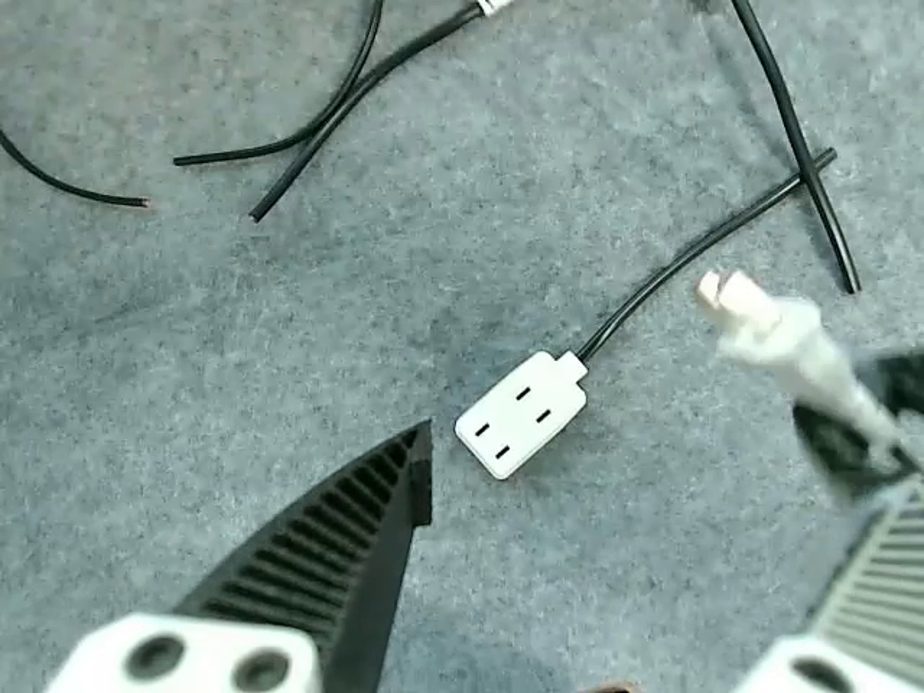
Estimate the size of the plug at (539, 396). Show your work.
Real size ≈ 5.6 cm
Endpoints: (475, 455), (579, 361)
Size in the image = √((579 - 475)² + (455 - 361)²) = 140 px
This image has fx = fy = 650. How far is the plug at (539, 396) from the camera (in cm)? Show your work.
Distance from the camera = focal length · real size / size in the image = 650 · 5.6 / 140 = 26.0 cm
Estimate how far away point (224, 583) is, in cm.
8.6
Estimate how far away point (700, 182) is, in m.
0.263
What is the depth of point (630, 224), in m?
0.266
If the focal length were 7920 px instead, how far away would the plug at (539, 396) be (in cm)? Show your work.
Distance from the camera = focal length · real size / size in the image = 7920 · 5.6 / 140 = 316.8 cm
